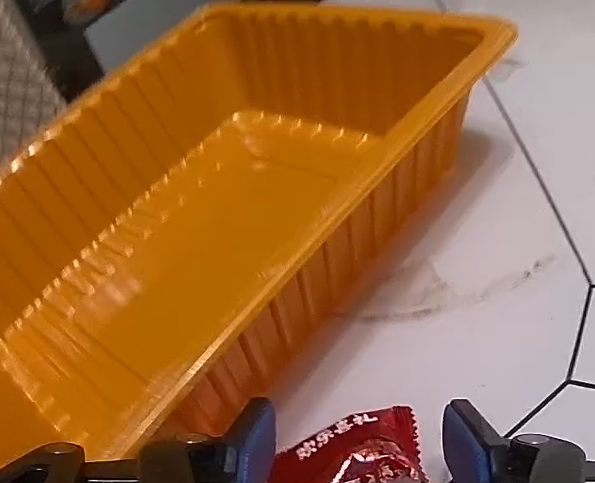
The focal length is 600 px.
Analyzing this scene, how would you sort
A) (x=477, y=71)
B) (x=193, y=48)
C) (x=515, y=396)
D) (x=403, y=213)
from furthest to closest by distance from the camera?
(x=193, y=48) → (x=403, y=213) → (x=477, y=71) → (x=515, y=396)

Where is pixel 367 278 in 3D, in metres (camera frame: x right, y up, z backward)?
(0.029, -0.015, -0.248)

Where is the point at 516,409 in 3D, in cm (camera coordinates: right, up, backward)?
(7.3, -5.6, -18.6)

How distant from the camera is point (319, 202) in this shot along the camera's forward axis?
11.50 inches

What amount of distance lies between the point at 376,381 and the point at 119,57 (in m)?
2.094

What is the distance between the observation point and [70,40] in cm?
194.6

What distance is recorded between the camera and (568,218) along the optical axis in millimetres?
237

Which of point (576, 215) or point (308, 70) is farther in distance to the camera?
point (308, 70)

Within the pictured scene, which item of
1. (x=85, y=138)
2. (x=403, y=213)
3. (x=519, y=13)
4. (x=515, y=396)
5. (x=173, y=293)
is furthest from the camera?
(x=519, y=13)

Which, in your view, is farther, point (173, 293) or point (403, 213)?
point (173, 293)

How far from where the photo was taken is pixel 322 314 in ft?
0.738

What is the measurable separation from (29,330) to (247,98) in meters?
0.192

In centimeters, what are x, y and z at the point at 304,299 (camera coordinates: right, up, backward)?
(0.2, -2.0, -20.3)

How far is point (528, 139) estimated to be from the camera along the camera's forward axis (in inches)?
11.07

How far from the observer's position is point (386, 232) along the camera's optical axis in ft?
0.797

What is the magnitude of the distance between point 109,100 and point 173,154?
2.05 inches

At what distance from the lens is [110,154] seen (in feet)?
1.084

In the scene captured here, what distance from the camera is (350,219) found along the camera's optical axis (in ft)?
0.660

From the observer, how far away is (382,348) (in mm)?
222

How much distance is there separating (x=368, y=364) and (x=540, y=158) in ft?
0.439

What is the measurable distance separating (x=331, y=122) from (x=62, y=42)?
77.31 inches

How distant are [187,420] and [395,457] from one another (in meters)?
0.065

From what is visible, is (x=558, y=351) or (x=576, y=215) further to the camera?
(x=576, y=215)
